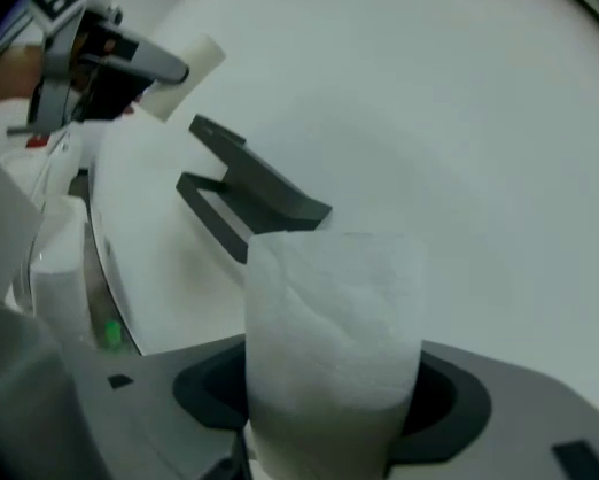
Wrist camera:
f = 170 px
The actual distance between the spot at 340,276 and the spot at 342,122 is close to twenty centimetres.
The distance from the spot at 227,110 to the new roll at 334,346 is thirty-five centimetres.
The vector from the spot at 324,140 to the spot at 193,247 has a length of twenty-eight centimetres.
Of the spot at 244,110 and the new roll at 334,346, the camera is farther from the spot at 244,110.
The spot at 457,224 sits thirteen centimetres from the camera.
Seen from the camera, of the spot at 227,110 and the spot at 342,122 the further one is the spot at 227,110.
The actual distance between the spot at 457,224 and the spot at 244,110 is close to thirty-three centimetres.
